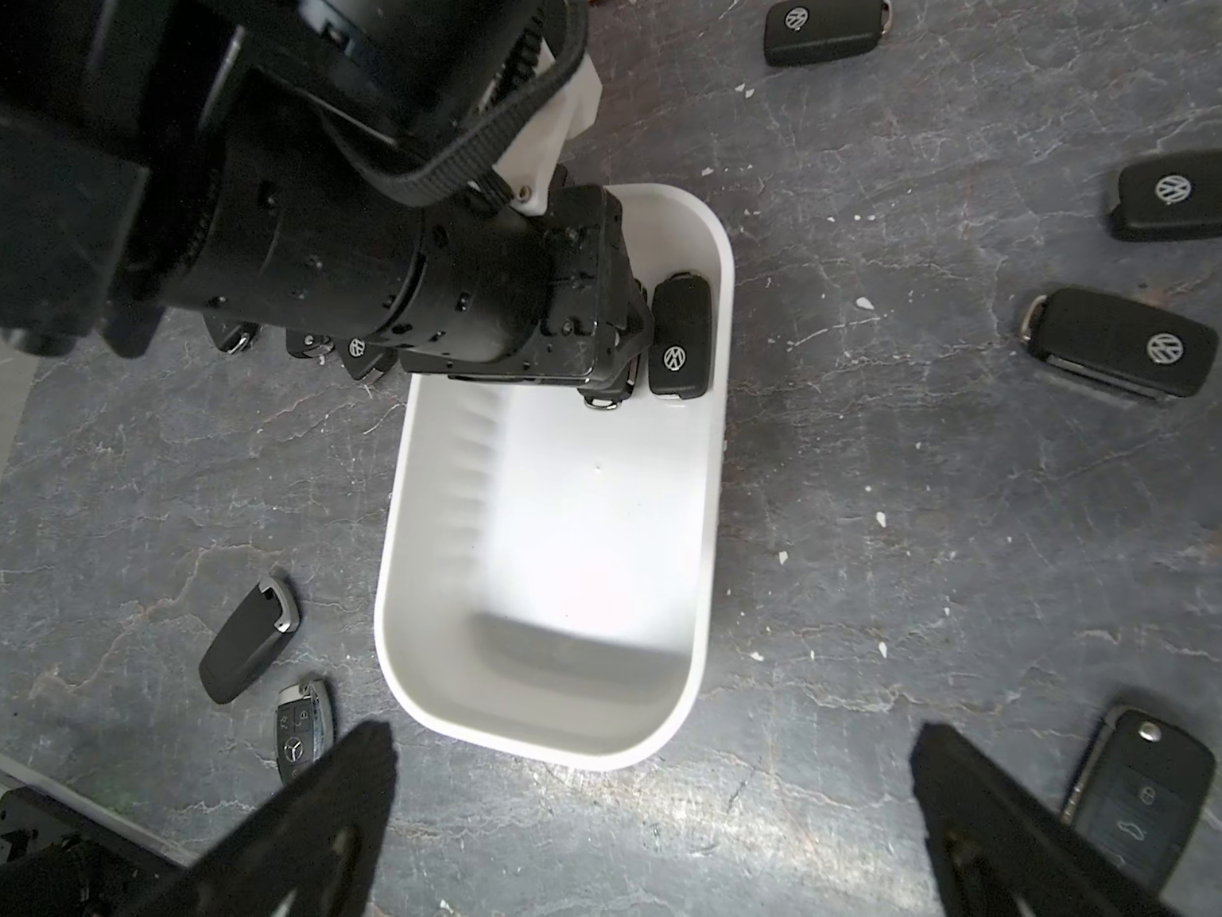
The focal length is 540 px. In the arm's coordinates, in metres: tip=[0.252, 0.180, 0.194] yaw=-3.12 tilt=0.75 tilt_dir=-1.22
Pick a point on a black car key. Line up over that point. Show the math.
Black car key: at (1137, 795)
Spot straight below the gripper: (768, 638)
Error right in the picture ≈ 0.139 m
Error up in the picture ≈ -0.048 m
Picture right, in the arm's axes = (cos(yaw), sin(yaw)) = (cos(-3.12), sin(-3.12)) = (-1.000, -0.022)
Picture up, in the arm's axes = (-sin(yaw), cos(yaw)) = (0.022, -1.000)
Move = error right × picture right + error up × picture up = 0.139 × (-1.000, -0.022) + (-0.048) × (0.022, -1.000) = (-0.140, 0.045) m
Target = tip + move = (0.252, 0.180) + (-0.140, 0.045) = (0.112, 0.225) m
Length of the move = √((-0.140)² + 0.045²) = 0.147 m
Lined up before the move (within 0.02 m)? 0.147 ≥ 0.02, so no
